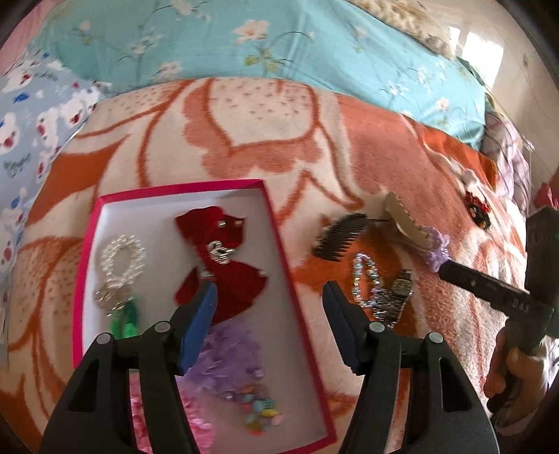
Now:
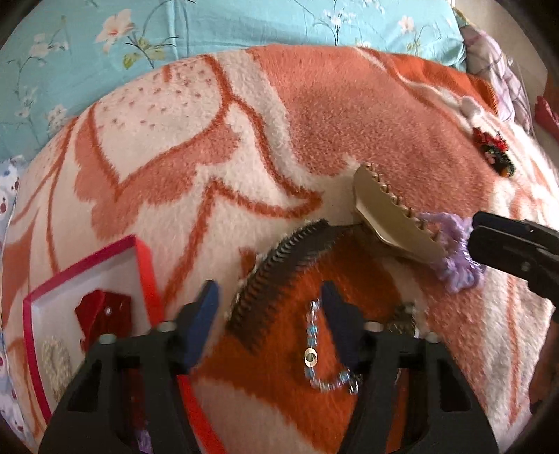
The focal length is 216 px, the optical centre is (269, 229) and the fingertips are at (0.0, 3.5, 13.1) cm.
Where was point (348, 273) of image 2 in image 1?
[375, 246]
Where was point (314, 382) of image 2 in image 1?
[357, 299]
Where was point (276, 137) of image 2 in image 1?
[342, 160]
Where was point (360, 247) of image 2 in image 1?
[381, 234]
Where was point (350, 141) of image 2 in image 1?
[384, 177]
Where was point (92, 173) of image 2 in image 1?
[203, 129]
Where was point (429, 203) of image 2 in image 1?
[425, 224]
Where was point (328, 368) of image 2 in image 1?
[364, 294]
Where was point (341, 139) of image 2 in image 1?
[379, 174]
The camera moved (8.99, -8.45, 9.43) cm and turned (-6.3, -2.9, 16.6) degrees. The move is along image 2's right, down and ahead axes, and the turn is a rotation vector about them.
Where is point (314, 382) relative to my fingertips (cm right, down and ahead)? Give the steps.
Match in image 1: (357, 299)
Lens distortion: too large to triangulate
Estimated depth ~ 12.0 cm
Right of the camera ~ 3.1 cm
Down from the camera ~ 10.6 cm
Offset = (right, down, depth) - fingertips = (3.1, 10.6, 12.0) - (0.0, 3.5, 13.1) = (3.1, 7.1, -1.1) cm
If I closed now, would that point be between the fingertips? no
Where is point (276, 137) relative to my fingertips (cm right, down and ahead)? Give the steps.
Match in image 1: (342, 160)
Lens distortion: too large to triangulate
Estimated depth ~ 22.3 cm
Right of the camera ~ 0.7 cm
Down from the camera ~ -10.2 cm
Offset = (right, down, depth) - fingertips = (0.7, -10.2, 22.3) - (0.0, 3.5, 13.1) = (0.7, -13.7, 9.2) cm
If I closed now, would that point be between the fingertips? no
